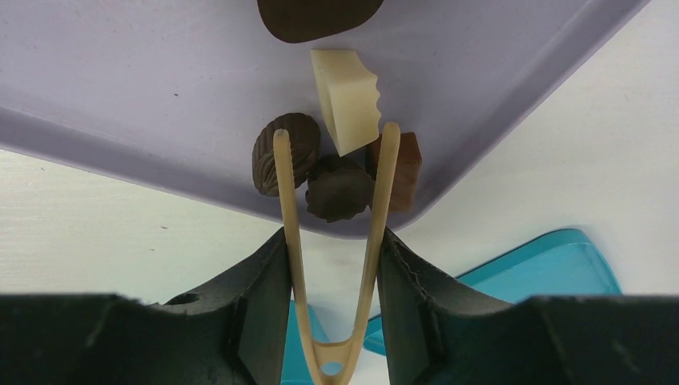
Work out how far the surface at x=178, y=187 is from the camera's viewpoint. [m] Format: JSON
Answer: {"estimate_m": 0.14}
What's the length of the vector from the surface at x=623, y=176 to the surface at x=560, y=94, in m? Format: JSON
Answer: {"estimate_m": 0.08}
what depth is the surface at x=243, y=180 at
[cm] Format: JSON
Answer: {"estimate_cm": 15}
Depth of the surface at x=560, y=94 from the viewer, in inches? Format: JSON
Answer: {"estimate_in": 6}
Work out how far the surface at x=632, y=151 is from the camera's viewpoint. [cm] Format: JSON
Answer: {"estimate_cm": 17}
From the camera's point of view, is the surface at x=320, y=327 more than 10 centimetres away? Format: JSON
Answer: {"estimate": true}
